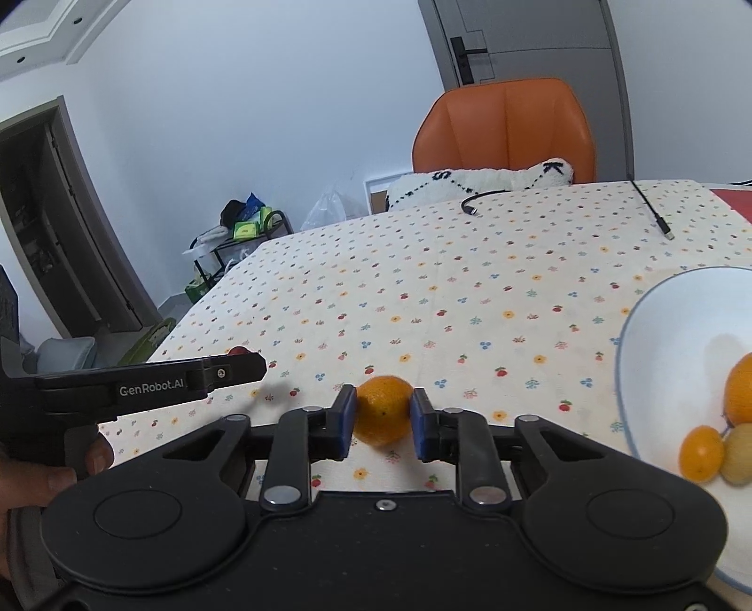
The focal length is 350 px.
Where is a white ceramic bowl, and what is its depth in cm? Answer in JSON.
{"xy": [682, 340], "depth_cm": 15.1}
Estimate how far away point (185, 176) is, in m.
1.84
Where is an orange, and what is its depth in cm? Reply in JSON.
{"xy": [382, 421], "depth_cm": 13.5}
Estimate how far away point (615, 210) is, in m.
0.33
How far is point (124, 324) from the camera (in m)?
2.49
